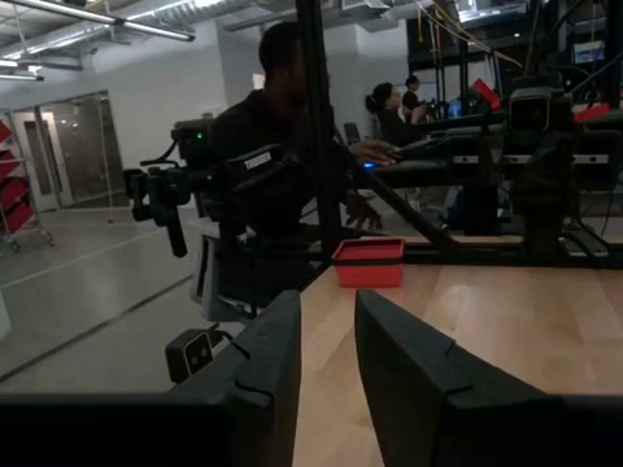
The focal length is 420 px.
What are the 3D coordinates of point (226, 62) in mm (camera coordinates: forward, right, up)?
(5052, -1028, 2054)

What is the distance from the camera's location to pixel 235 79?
5.18m

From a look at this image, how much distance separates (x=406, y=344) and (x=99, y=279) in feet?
11.79

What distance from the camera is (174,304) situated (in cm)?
266.4

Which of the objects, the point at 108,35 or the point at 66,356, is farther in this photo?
the point at 108,35

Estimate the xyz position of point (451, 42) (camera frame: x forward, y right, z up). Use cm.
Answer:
(474.9, 152.9, 210.8)

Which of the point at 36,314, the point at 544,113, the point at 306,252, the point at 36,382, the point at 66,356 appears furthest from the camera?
the point at 36,314

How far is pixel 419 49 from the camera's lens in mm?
4787

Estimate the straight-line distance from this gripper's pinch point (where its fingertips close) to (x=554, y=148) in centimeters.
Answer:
49.8

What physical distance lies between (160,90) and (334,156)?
493.1cm

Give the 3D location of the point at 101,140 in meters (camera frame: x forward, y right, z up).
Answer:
(5.138, -2.617, 1.158)

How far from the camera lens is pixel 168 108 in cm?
509.0

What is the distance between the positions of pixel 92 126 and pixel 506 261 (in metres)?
5.50

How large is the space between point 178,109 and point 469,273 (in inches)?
198.26

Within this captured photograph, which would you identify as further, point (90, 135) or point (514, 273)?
point (90, 135)

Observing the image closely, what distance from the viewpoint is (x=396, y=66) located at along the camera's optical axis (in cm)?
508.2

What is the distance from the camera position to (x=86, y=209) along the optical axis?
17.166 feet

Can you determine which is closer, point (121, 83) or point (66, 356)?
point (66, 356)

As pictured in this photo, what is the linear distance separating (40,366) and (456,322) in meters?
2.21

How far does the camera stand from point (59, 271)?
11.621ft

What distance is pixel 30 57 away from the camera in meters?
4.81

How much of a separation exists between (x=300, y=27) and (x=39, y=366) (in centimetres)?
213.5

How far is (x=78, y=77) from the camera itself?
4.99m

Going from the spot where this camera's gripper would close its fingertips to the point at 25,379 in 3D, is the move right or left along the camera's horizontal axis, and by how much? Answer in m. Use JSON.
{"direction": "left", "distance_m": 1.363}

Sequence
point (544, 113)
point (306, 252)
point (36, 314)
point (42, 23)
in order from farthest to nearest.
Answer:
1. point (42, 23)
2. point (36, 314)
3. point (306, 252)
4. point (544, 113)

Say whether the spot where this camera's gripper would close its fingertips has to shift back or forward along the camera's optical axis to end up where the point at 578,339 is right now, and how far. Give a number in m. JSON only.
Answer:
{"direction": "forward", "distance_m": 0.365}

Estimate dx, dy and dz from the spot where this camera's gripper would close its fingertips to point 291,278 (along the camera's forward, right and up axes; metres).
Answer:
(0.771, -0.047, -0.074)
